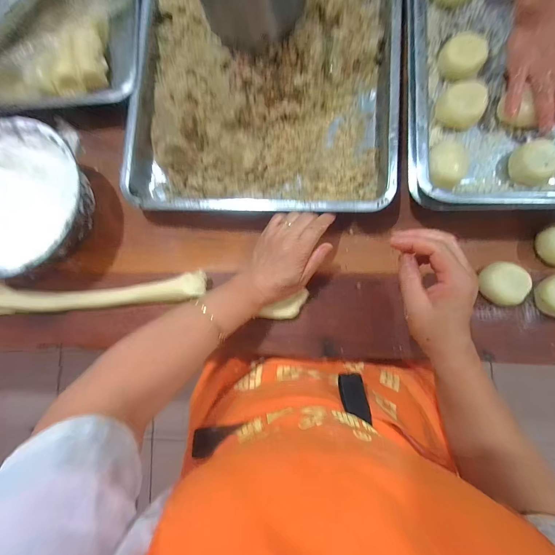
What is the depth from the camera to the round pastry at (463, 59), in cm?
37.8
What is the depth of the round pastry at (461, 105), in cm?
37.6
